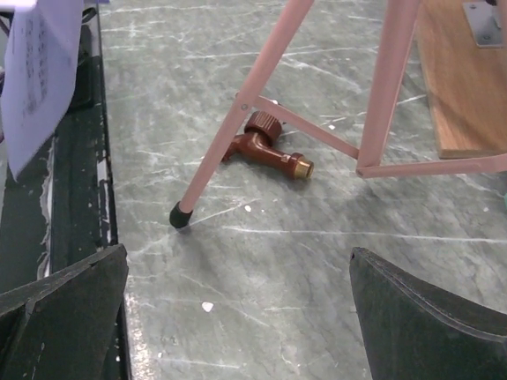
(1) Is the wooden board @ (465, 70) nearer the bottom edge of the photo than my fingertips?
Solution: no
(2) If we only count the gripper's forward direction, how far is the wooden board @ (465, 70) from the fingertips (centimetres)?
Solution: 33.5 cm
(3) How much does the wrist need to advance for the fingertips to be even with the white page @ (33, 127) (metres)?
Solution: 0.092 m
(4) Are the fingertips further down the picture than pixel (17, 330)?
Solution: no
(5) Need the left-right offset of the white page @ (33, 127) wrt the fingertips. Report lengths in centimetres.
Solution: 11.7 cm to the left
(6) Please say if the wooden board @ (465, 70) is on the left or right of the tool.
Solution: right
